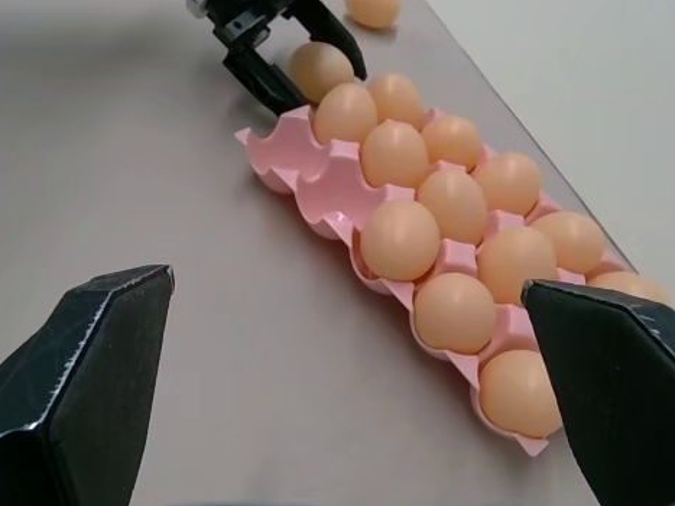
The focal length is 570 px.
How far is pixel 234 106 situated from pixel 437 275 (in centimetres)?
18.9

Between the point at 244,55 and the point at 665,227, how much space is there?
0.311 metres

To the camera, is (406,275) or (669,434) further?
(406,275)

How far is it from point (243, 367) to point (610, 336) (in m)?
0.203

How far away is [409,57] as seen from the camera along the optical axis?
0.482m

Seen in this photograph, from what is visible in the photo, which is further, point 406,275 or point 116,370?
point 406,275

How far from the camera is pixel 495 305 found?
0.272 meters

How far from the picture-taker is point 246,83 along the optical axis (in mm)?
367

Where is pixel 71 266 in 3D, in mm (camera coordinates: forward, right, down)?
(273, -130, 7)

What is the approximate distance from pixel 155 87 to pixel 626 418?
36.6 centimetres

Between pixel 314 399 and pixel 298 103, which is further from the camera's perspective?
pixel 298 103

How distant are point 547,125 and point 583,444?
41.7 centimetres

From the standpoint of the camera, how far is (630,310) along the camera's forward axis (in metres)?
0.076

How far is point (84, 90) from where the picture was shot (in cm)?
35.9

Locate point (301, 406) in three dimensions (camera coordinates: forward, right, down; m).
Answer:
(0.256, -0.016, 0.069)

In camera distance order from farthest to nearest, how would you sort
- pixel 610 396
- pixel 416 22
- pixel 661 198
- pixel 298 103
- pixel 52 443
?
pixel 416 22
pixel 661 198
pixel 298 103
pixel 610 396
pixel 52 443

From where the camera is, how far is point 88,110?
34.7cm

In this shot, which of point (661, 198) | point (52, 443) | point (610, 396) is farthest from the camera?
point (661, 198)

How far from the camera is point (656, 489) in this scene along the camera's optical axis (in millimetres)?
70

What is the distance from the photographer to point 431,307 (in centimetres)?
26.4

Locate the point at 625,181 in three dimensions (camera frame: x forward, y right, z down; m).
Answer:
(0.434, 0.215, -0.054)

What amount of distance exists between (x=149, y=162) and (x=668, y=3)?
669 mm

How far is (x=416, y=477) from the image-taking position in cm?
24.7
